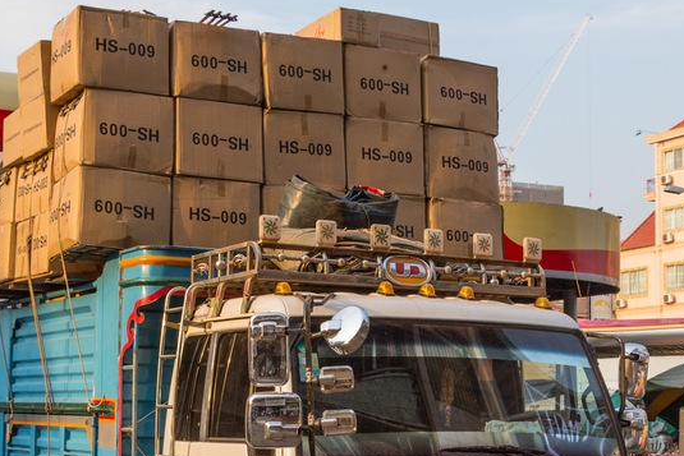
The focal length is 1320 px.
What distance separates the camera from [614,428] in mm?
6631

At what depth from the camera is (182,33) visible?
819cm

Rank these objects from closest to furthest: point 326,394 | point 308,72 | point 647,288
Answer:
point 326,394, point 308,72, point 647,288

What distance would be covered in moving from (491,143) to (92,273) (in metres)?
2.96

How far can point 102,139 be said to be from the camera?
25.6 feet

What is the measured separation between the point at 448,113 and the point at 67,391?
124 inches

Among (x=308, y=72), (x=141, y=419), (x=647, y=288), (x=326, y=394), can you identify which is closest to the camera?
(x=326, y=394)

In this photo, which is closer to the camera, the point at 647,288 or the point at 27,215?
the point at 27,215

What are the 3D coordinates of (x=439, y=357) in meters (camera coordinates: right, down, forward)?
(0.46, 0.61, 6.29)

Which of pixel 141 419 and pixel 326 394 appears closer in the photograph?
pixel 326 394

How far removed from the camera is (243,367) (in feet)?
21.0

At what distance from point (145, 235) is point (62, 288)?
35.3 inches

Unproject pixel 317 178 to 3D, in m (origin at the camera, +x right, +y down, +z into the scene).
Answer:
(-0.16, -0.31, 8.47)

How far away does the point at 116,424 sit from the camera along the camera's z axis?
7.14m

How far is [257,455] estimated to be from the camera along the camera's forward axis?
235 inches

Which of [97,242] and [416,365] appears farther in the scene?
[97,242]

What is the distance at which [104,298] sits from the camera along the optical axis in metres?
7.58

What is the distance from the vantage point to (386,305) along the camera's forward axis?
20.7 feet

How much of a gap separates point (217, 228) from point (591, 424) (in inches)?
106

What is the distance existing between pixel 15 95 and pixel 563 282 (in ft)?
37.4

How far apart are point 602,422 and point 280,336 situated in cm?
184

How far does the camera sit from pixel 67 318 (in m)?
8.13

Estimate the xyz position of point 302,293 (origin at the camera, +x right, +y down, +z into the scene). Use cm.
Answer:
(-19, 32, 640)
